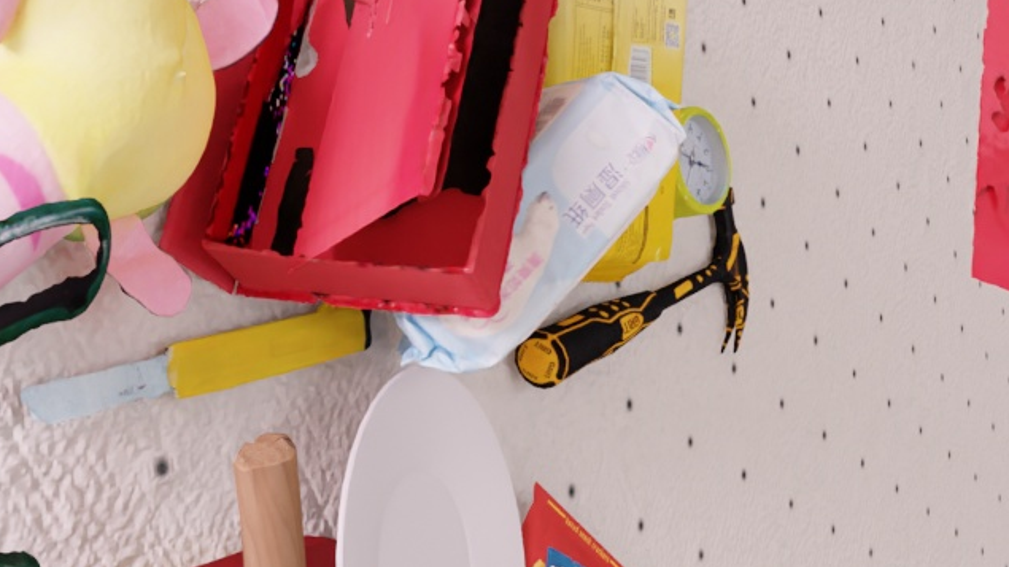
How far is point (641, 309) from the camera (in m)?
0.980
